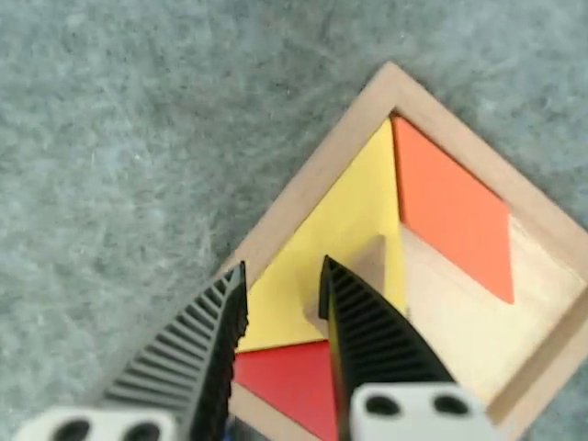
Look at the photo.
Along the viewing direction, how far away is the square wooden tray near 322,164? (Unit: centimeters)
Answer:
I'd say 12.2cm.
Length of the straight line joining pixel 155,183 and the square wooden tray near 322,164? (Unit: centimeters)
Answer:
Somewhere around 4.8cm.
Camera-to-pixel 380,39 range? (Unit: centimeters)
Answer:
Depth: 12.5cm.
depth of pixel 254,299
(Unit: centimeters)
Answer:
12.4cm.
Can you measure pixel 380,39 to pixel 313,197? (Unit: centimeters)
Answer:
Roughly 5.1cm in a straight line.
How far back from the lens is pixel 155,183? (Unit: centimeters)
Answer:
Approximately 11.9cm.
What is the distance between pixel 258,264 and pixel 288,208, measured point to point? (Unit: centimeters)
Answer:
approx 1.9cm
